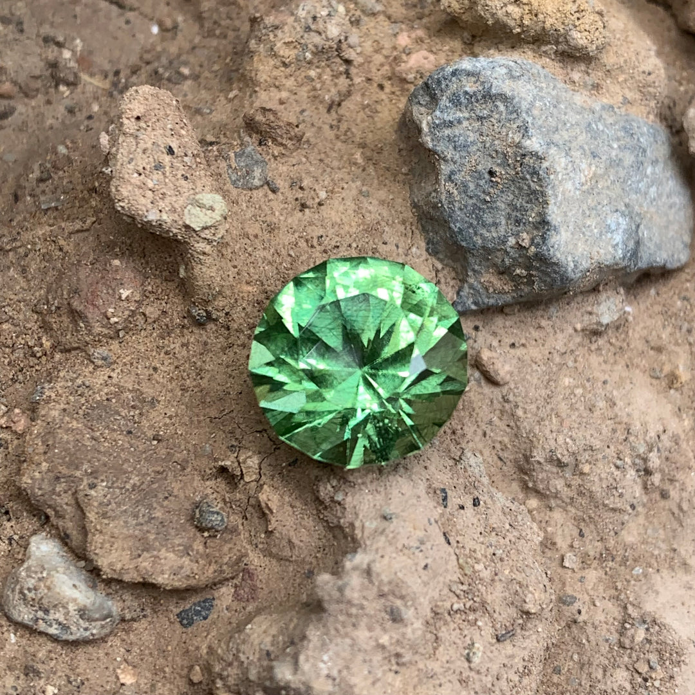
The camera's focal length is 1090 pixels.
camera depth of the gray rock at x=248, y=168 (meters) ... 0.05
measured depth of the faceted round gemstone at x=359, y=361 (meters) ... 0.05
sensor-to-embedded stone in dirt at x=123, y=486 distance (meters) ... 0.05
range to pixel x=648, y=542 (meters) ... 0.05
